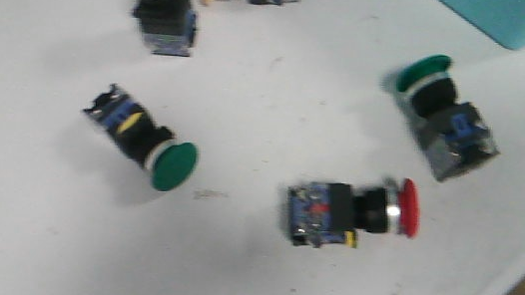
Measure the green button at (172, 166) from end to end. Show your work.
Actual size: about 3.7 cm
Edge pixels: (153, 186), (194, 146)
Size in pixels = sqrt((194 - 153)^2 + (186 - 146)^2) = 57 px
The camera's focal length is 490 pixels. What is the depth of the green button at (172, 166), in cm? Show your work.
Distance = focal length * actual size / size in pixels = 490 * 3.7 / 57 = 31.8 cm
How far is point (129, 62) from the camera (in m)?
0.377
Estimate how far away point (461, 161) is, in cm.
29.7
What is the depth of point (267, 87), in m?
0.363
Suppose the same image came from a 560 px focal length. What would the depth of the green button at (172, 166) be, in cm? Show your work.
Distance = focal length * actual size / size in pixels = 560 * 3.7 / 57 = 36.4 cm
